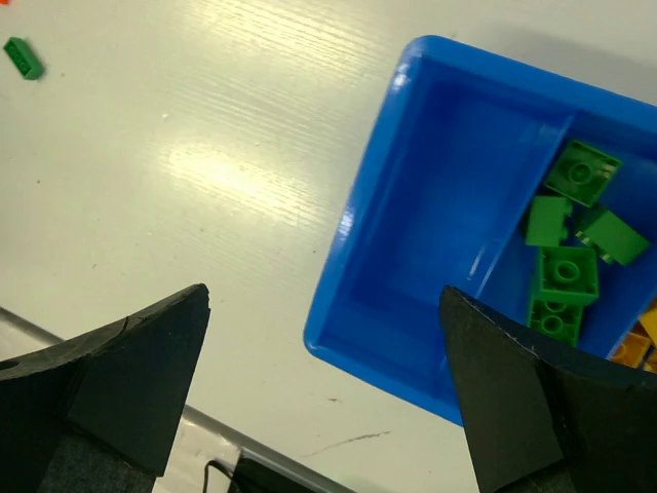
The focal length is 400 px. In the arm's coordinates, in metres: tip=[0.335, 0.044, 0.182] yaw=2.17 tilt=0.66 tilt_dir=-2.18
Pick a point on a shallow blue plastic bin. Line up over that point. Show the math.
Shallow blue plastic bin: at (473, 125)
Going straight down, the gripper lands at: (391, 211)
Error right in the picture ≈ 0.055 m
Error up in the picture ≈ 0.063 m
Picture right, in the arm's axes = (cos(yaw), sin(yaw)) = (cos(2.17), sin(2.17)) = (-0.564, 0.826)
Picture up, in the arm's axes = (-sin(yaw), cos(yaw)) = (-0.826, -0.564)
Move = error right * picture right + error up * picture up = 0.055 * (-0.564, 0.826) + 0.063 * (-0.826, -0.564) = (-0.083, 0.010) m
New position = tip + move = (0.335, 0.044) + (-0.083, 0.010) = (0.252, 0.054) m
Length of the move = sqrt((-0.083)^2 + 0.010^2) = 0.084 m
Lined up before the move (within 0.02 m)? 0.084 >= 0.02, so no
